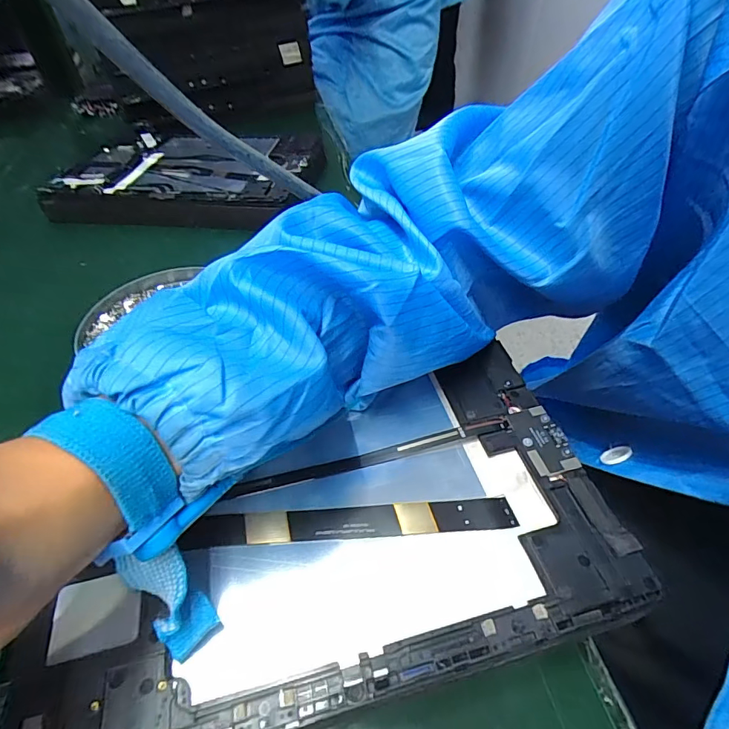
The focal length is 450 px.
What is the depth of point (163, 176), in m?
0.441
